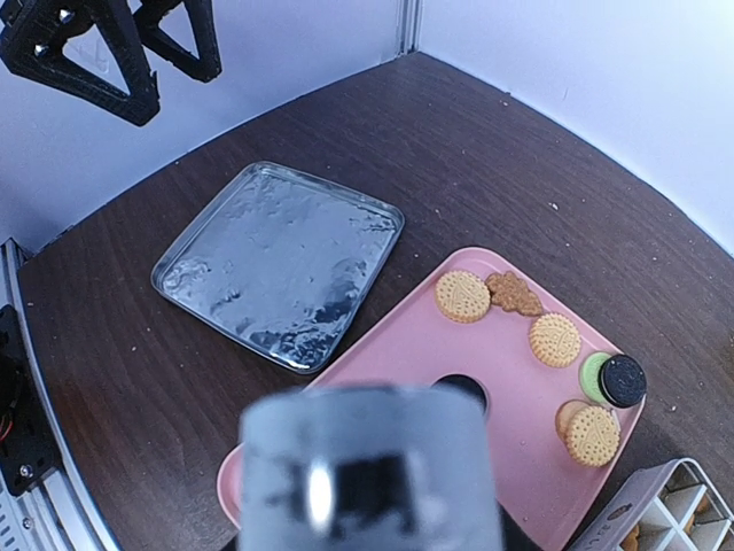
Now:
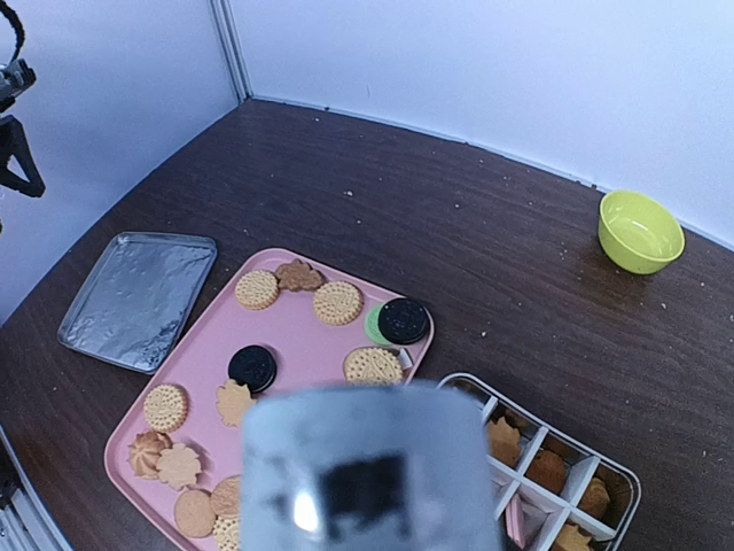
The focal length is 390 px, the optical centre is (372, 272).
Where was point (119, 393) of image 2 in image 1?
[243, 385]
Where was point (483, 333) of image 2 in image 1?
[673, 407]
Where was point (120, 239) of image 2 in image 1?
[258, 168]
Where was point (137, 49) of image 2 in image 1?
out of view
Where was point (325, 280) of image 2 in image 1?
[543, 309]
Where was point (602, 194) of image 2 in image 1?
out of view
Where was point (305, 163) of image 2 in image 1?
[501, 151]
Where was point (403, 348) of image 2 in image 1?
[614, 409]
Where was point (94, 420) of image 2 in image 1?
[197, 415]
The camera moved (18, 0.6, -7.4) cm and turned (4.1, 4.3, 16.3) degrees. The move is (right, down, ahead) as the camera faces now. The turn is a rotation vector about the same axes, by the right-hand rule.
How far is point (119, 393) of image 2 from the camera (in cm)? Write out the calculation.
In image 1: (243, 385)
Lens distortion: too large to triangulate
Depth by eye ≈ 33.9 cm
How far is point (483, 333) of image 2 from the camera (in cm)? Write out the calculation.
In image 1: (673, 407)
Lens distortion: too large to triangulate
Depth by eye ≈ 36.0 cm
